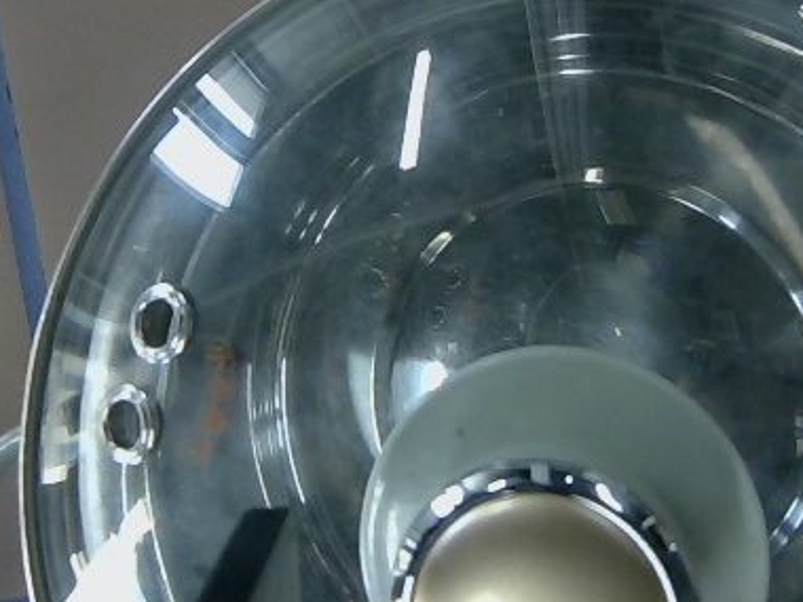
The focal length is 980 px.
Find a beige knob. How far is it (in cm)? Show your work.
Position in the image: (537, 588)
Edge pixels: (415, 585), (666, 585)
Apparent size = 666 − 415 = 251 px
Real size ≈ 3.6 cm
Distance from the camera = focal length × real size / apparent size = 980 × 3.6 / 251 = 14.1 cm
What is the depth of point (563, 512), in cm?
13.9
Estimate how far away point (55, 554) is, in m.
0.214
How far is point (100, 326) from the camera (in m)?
0.215
